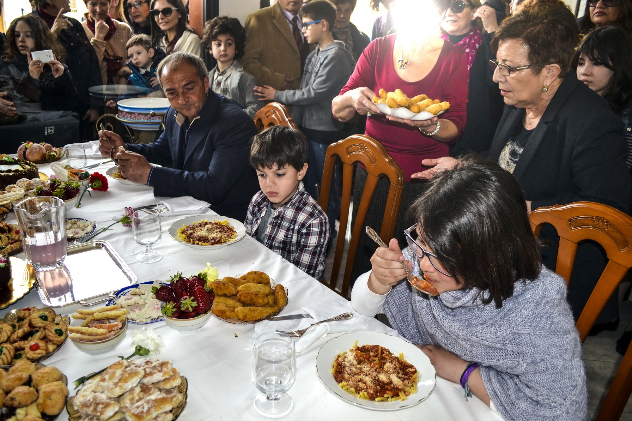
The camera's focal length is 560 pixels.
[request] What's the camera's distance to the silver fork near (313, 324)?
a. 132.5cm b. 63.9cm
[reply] a
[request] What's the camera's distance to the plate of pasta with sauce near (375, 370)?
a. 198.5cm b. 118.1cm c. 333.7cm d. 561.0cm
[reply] b
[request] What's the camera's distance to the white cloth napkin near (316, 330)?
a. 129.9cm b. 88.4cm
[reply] a
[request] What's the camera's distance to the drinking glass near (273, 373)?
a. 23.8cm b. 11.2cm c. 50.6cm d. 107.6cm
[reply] d
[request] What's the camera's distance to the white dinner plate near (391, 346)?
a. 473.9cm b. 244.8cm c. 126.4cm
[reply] c
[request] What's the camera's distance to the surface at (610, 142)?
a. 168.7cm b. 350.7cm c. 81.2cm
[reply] a
